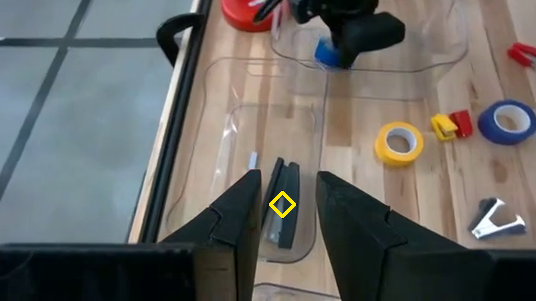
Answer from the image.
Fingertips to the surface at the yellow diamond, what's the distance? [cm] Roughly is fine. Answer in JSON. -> {"estimate_cm": 30}
